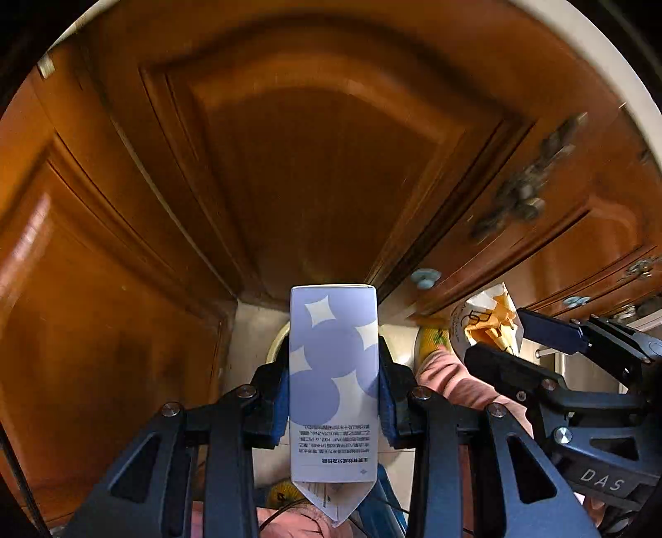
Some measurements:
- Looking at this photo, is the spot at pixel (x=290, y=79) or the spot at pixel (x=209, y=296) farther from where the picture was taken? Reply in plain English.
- Depth comparison of the spot at pixel (x=290, y=79) and the spot at pixel (x=209, y=296): the farther is the spot at pixel (x=209, y=296).
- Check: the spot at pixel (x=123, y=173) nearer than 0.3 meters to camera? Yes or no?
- Yes
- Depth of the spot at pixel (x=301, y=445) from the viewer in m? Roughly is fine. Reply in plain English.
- From the lens, the spot at pixel (x=301, y=445) is about 0.08 meters away.
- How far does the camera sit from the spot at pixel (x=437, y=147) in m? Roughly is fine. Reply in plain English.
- From the viewpoint of this photo, the spot at pixel (x=437, y=147) is 0.15 meters away.
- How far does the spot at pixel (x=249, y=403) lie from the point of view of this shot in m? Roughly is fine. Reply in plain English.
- Measured from the camera, the spot at pixel (x=249, y=403) is 0.07 meters away.
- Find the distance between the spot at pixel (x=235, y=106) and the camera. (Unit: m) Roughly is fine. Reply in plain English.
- In camera coordinates, the spot at pixel (x=235, y=106) has a depth of 0.14 meters.
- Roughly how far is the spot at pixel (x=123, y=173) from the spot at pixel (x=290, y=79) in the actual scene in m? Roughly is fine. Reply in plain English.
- Going straight from the spot at pixel (x=123, y=173) to the spot at pixel (x=290, y=79) covers 0.18 meters.
